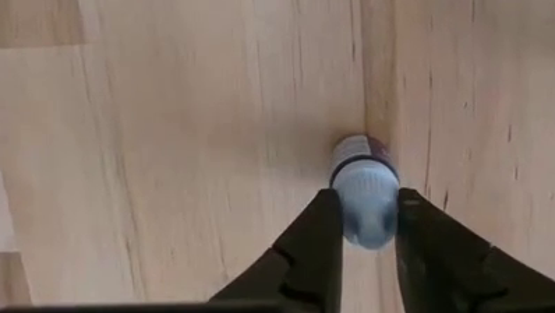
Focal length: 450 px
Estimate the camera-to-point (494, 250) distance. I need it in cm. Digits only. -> 7.0
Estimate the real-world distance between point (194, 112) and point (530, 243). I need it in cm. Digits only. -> 11.4
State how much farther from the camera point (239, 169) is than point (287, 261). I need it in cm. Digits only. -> 7.6
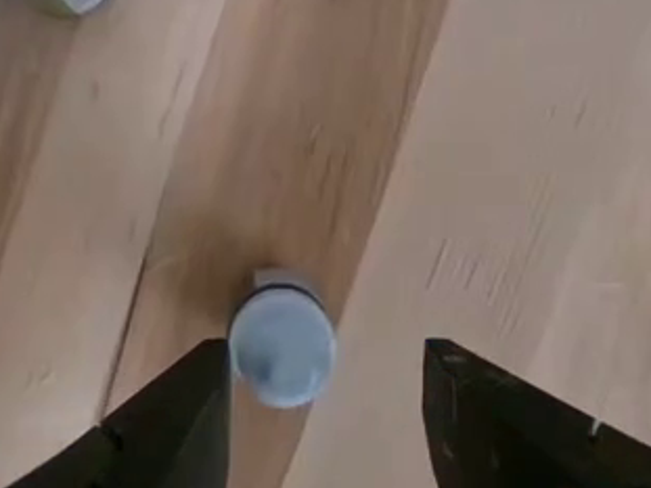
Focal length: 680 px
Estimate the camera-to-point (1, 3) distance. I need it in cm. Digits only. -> 13.1
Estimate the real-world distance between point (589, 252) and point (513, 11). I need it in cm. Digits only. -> 5.4
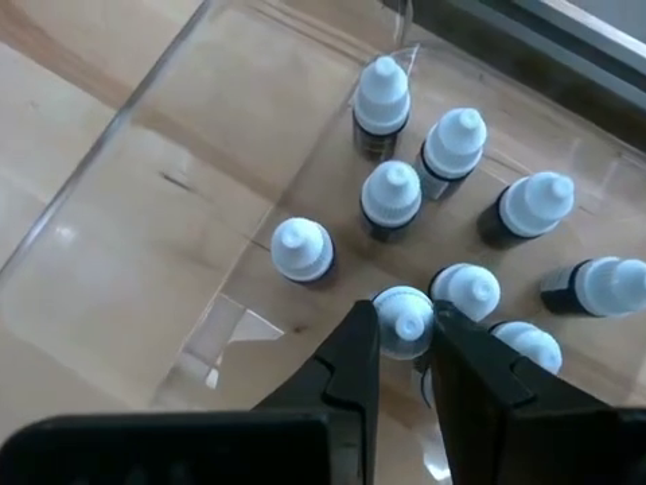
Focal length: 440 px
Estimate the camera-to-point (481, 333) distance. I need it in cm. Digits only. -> 8.2
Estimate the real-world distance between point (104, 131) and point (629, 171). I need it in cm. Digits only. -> 20.5
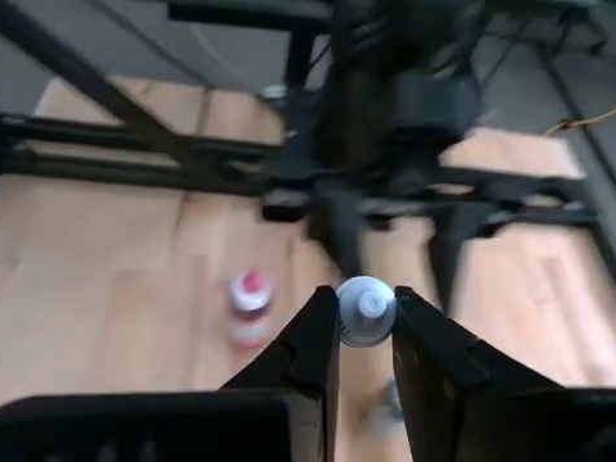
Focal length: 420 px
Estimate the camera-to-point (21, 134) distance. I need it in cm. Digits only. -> 46.7
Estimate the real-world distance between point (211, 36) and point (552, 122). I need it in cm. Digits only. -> 178.2
